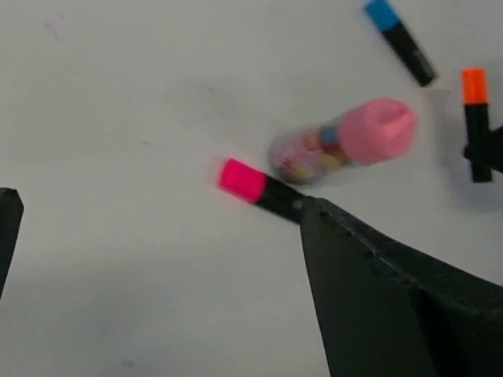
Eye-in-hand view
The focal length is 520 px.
Width of the pink-capped bottle please.
=> 34 millimetres
Find the depth of the blue-capped marker.
=> 517 millimetres
From where this photo was taken, how far away is the pink-capped bottle?
=> 334 millimetres
